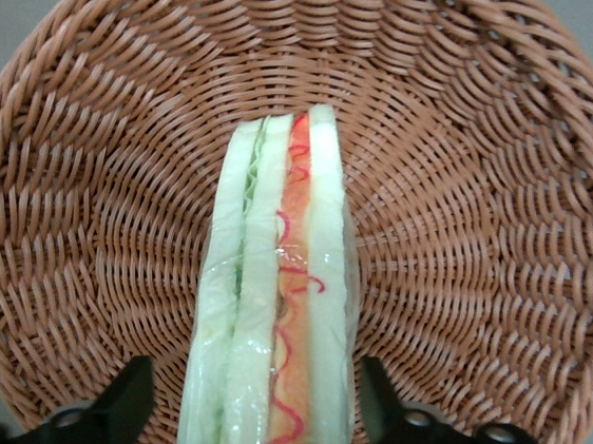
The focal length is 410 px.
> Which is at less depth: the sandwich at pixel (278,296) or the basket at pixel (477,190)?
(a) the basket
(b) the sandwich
(b)
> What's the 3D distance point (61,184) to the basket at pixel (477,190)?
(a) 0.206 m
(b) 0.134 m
(a)
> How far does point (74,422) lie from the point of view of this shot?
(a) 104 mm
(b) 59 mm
(a)
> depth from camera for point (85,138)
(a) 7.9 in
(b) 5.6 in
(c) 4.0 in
(a)
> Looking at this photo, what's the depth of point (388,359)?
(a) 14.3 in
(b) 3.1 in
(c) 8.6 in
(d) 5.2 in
(c)
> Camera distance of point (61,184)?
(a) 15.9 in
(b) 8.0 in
(b)
